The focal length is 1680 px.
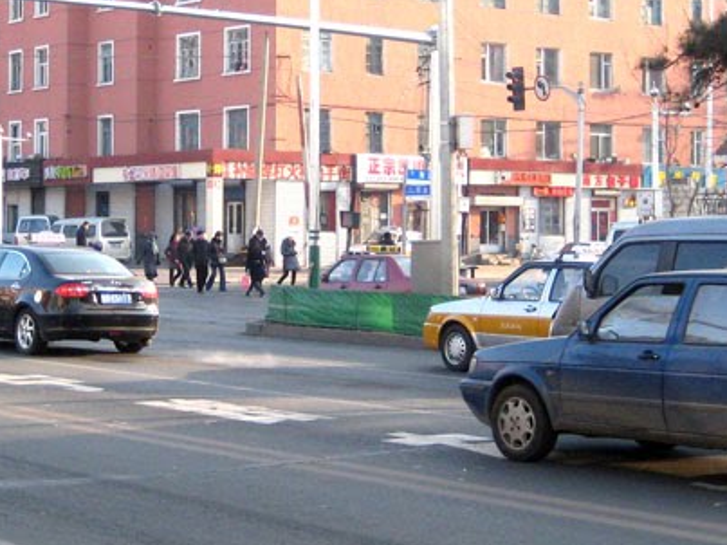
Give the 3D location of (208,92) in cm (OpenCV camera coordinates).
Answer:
(-633, -732, 6794)

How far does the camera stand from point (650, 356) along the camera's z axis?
39.2 feet

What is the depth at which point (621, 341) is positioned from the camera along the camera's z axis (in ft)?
40.1

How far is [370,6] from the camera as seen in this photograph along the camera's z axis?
6662cm

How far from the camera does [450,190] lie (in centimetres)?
2712

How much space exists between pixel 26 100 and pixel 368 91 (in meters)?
17.2

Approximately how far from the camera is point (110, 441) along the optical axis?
14.2 metres

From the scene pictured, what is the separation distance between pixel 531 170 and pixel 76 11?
839 inches

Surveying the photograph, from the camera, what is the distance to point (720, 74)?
98.9 feet

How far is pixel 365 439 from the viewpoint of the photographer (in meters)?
14.6

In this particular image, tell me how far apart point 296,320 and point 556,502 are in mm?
18105

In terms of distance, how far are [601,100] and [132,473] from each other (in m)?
64.4

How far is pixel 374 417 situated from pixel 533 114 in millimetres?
57670

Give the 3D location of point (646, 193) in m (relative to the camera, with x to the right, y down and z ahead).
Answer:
(7.65, -2.13, 45.53)

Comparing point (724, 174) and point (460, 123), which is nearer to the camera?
point (460, 123)

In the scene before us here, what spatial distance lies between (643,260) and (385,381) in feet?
14.4

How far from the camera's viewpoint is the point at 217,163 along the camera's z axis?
65534mm

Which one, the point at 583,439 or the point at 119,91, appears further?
the point at 119,91

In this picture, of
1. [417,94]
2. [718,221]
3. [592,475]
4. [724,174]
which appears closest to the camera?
[592,475]

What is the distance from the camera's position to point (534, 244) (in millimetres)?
63538

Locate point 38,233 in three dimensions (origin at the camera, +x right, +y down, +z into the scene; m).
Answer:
(-11.07, -1.32, 56.80)

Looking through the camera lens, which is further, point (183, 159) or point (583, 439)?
point (183, 159)

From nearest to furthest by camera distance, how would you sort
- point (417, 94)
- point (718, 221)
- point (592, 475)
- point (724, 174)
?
point (592, 475) < point (718, 221) < point (724, 174) < point (417, 94)
